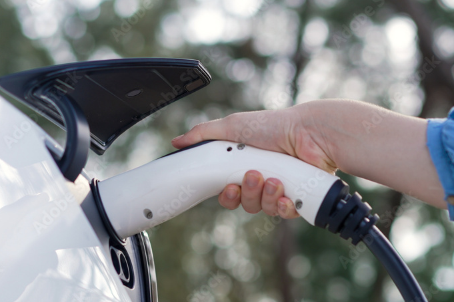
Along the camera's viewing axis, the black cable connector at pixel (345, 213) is 72.5 centimetres out.
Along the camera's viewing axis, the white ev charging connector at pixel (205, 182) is 72.6 centimetres out.
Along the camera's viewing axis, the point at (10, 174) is 54.8 centimetres out.
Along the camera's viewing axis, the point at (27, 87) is 63.3 centimetres out.
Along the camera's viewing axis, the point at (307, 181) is 72.8 centimetres out.
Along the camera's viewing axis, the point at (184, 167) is 71.5 centimetres out.
